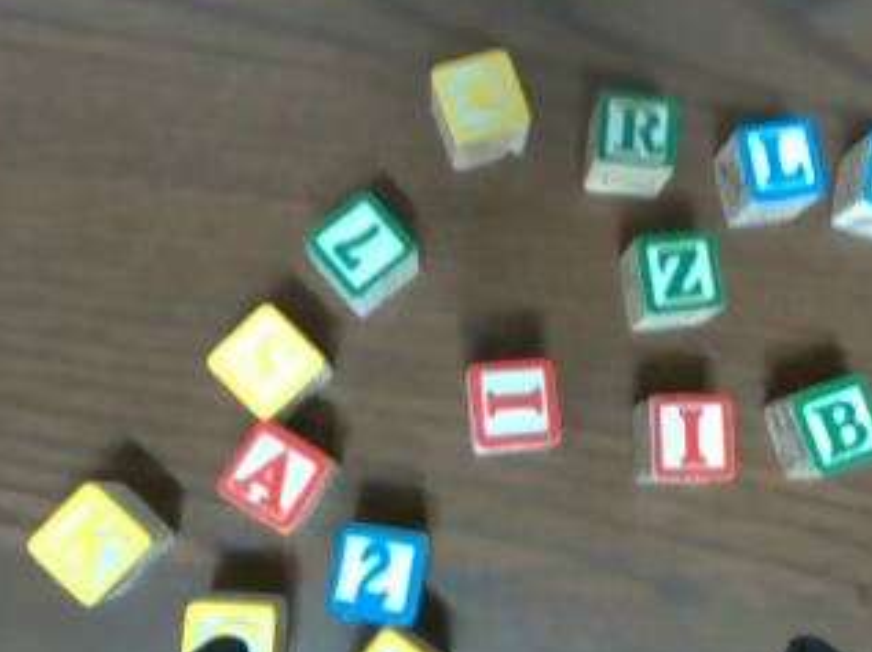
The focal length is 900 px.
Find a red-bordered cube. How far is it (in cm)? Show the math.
Location: (276, 477)
Edges: (238, 451), (313, 502)
Size in the image = sqrt((313 - 238)**2 + (502 - 451)**2) = 91 px
True size ~ 3.1 cm
Depth = focal length * true size / size in the image = 900 * 3.1 / 91 = 30.7 cm
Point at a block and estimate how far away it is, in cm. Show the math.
Location: (100, 540)
Edges: (59, 581), (138, 502)
Size in the image = sqrt((138 - 59)**2 + (581 - 502)**2) = 112 px
True size ~ 3.5 cm
Depth = focal length * true size / size in the image = 900 * 3.5 / 112 = 28.1 cm
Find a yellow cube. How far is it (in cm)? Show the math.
Location: (270, 367)
Edges: (233, 330), (301, 398)
Size in the image = sqrt((301 - 233)**2 + (398 - 330)**2) = 96 px
True size ~ 3.4 cm
Depth = focal length * true size / size in the image = 900 * 3.4 / 96 = 31.9 cm
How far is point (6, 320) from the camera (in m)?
0.33
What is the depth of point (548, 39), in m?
0.37
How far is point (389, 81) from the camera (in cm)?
36.0
